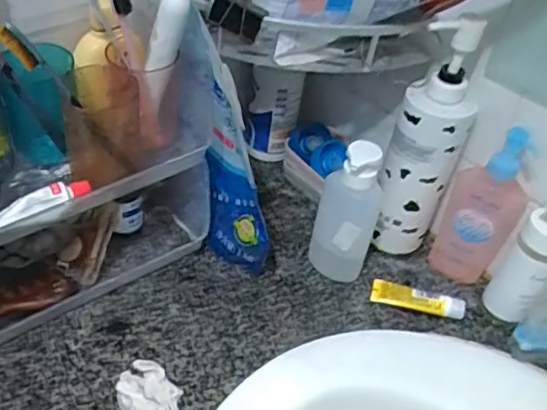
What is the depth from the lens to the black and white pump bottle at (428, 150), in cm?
62.4
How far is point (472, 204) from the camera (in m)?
0.603
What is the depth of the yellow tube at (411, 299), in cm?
64.0
